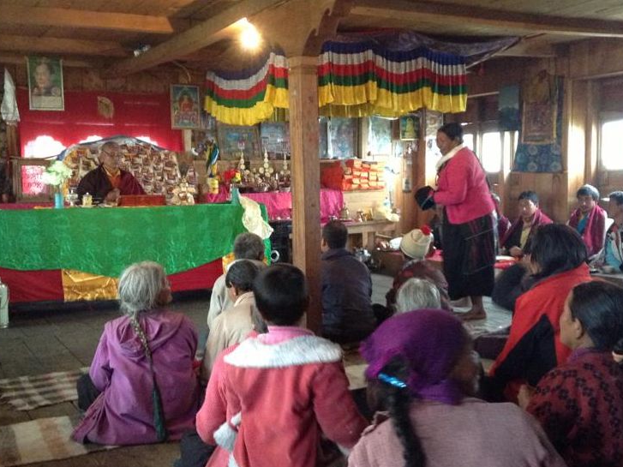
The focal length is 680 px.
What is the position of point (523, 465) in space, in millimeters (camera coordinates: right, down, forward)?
(432, 475, 1401)

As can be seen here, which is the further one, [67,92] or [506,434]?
[67,92]

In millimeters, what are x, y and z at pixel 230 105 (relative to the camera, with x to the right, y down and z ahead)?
(-958, -1518, 8036)

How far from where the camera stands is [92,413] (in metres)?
3.28

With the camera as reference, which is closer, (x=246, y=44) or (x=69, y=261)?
(x=69, y=261)

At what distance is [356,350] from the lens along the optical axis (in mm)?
4692

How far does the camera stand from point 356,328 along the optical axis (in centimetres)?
466

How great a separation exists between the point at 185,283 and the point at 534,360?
4.36 m

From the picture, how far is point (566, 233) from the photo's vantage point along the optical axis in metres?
2.83

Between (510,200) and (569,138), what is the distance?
1.30 metres

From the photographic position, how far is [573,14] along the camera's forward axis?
20.7ft

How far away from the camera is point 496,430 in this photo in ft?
4.61

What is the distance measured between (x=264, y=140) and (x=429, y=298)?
6607 mm

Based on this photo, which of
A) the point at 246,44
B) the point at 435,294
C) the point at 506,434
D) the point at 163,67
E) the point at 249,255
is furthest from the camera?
the point at 163,67

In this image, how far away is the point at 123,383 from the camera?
3.11m

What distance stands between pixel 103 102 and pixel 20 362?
15.2ft

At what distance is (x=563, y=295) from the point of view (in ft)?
8.62

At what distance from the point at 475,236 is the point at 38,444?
343cm

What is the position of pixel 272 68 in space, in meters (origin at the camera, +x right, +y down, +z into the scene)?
(-0.37, -1.58, 6.48)

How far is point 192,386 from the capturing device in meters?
3.24

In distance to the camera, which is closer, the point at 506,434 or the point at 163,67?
the point at 506,434

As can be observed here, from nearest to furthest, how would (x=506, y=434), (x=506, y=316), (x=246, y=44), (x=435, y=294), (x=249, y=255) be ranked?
(x=506, y=434) < (x=435, y=294) < (x=249, y=255) < (x=506, y=316) < (x=246, y=44)

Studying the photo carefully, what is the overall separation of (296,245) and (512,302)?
2418mm
